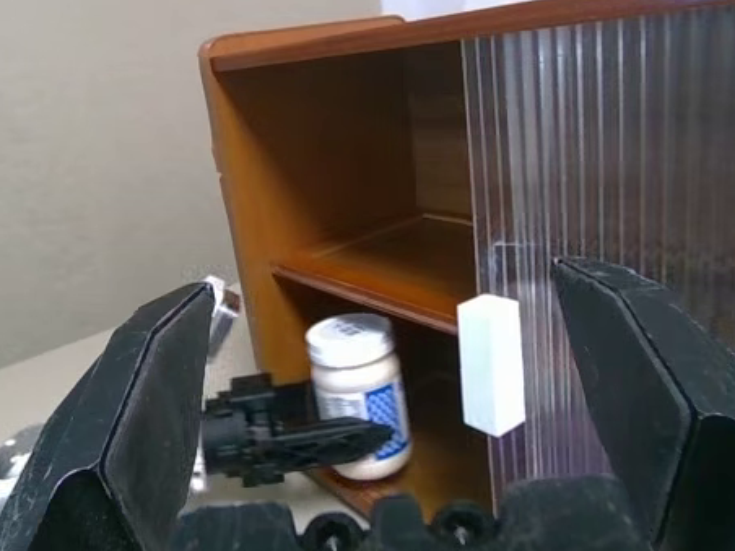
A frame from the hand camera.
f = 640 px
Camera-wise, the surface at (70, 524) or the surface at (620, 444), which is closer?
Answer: The surface at (70, 524).
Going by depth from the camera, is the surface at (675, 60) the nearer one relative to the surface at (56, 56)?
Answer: Yep.
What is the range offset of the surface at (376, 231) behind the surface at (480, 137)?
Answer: 24.1 centimeters.
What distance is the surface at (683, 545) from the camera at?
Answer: 7.8 centimeters.
